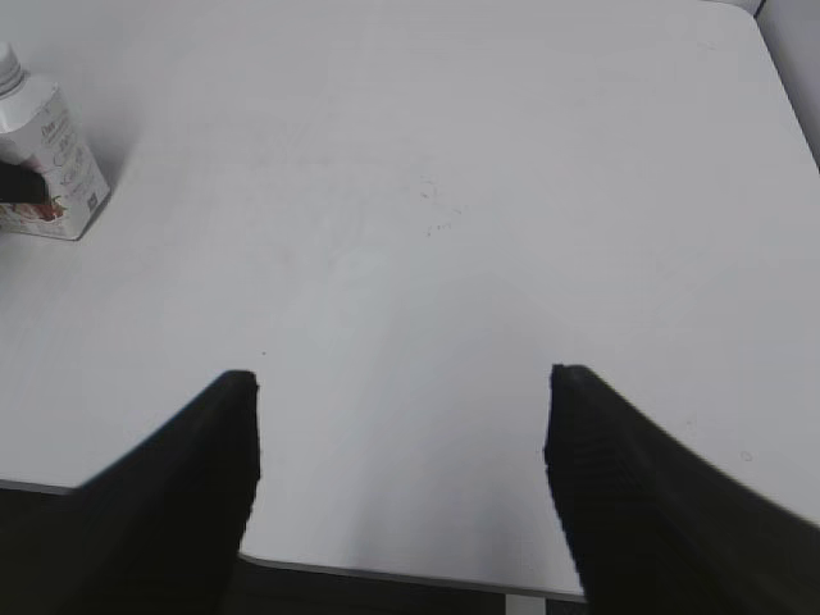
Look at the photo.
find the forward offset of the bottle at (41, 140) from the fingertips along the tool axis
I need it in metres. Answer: 0.29
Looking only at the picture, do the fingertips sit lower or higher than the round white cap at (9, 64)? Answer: lower
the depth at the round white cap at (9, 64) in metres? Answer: 0.36
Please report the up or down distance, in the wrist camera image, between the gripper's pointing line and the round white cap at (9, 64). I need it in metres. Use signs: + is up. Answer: +0.04
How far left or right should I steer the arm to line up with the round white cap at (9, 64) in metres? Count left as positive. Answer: +0.22
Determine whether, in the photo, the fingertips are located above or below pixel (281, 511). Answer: above
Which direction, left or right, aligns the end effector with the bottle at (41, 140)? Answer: left
